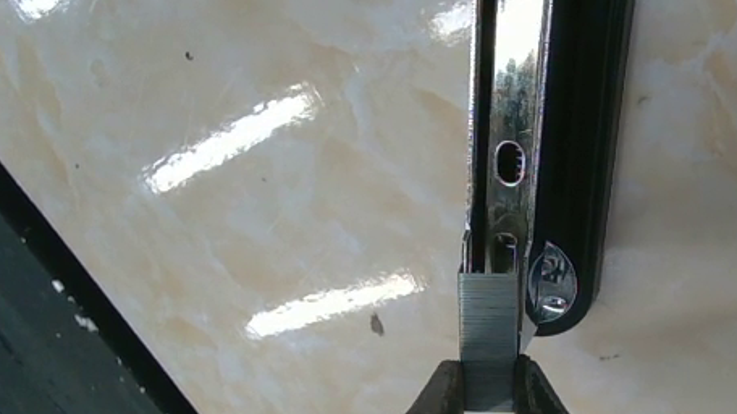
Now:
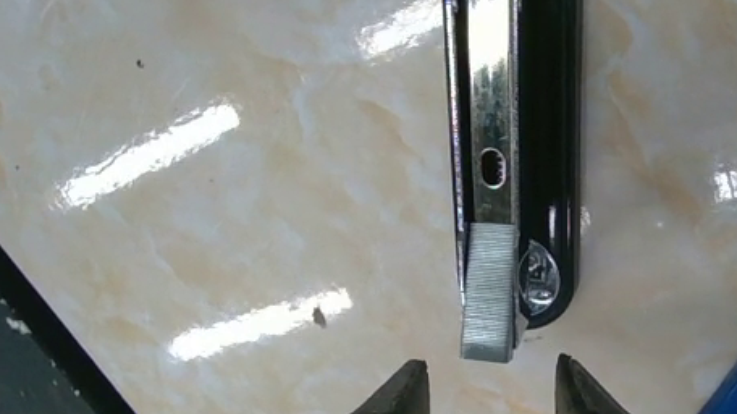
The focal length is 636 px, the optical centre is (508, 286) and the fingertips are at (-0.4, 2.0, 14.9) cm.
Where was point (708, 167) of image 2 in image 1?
out of view
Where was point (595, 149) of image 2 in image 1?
[682, 145]
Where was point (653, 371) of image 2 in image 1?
out of view
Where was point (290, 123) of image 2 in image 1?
[343, 117]
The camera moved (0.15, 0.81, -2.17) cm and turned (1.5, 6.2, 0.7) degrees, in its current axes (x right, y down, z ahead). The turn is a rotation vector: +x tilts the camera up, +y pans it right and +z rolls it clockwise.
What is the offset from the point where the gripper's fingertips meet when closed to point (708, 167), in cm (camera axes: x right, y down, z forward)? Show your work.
Same point in image 1: out of view, so can't triangulate
Depth by eye ≈ 16.9 cm
Right of the camera = (x − centre x) × depth ÷ focal length = (708 − 508) × 16.9 ÷ 636 = 5.3 cm
Down from the camera = (y − centre y) × depth ÷ focal length = (167 − 286) × 16.9 ÷ 636 = -3.2 cm
From the fingertips = (right, down, depth) − fingertips = (5.3, -3.2, 16.9) − (-0.4, 2.0, 14.9) = (5.7, -5.2, 2.0) cm
Would closing now pinch that exact spot? no
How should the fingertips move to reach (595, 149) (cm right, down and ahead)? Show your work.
Same point in image 1: (682, 145)
Lens distortion: small
With the camera's turn undone = (682, 145) rotated by (-1.5, -6.2, -0.7) degrees = (608, 164)
Shift in y = 164 − 149 = 15 px
Pixels from centre = 164 − 286 = -122 px
Depth = (focal length × move down − pixels from centre × move ahead) ÷ shift = (636 × 0.81 − (-122) × (-2.17)) ÷ 15 = (515.16 − 264.74) ÷ 15 = 250.42 ÷ 15 = 16.7 cm
Right of the camera = (x − centre x) × depth ÷ focal length = (595 − 508) × 16.7 ÷ 636 = 2.3 cm
Down from the camera = (y − centre y) × depth ÷ focal length = (149 − 286) × 16.7 ÷ 636 = -3.6 cm
From the fingertips = (right, down, depth) − fingertips = (2.3, -3.6, 16.7) − (-0.4, 2.0, 14.9) = (2.7, -5.6, 1.8) cm
Would closing now pinch that exact spot? no
